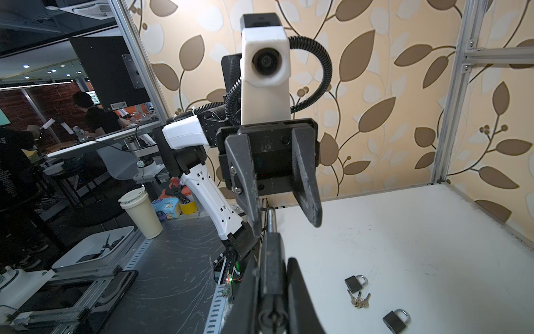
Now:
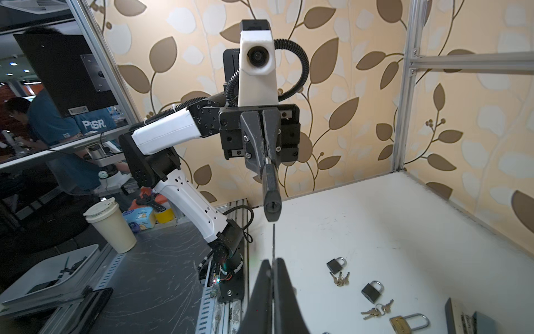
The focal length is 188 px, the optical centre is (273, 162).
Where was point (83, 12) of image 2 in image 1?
[123, 15]
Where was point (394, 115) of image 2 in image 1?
[439, 118]
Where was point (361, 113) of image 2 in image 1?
[398, 115]
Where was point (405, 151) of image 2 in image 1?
[450, 161]
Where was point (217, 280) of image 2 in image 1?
[229, 279]
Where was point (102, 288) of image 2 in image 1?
[130, 270]
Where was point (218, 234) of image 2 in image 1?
[229, 235]
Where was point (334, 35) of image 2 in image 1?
[369, 28]
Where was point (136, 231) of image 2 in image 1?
[163, 219]
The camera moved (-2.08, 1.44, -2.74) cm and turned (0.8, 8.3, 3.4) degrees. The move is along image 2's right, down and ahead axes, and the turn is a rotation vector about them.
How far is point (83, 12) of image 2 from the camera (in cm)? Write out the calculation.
Match in image 1: (123, 15)
Lens distortion: small, but non-square pixels can throw off triangulation
Depth ≈ 52.7 cm
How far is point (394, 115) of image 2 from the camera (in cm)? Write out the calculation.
Match in image 1: (439, 118)
Lens distortion: small
With the camera's turn undone = (439, 118) rotated by (-0.8, -8.3, -3.4) degrees = (393, 117)
Disparity in y = 117 - 115 = 2 px, too small to triangulate
Depth ≈ 80.9 cm
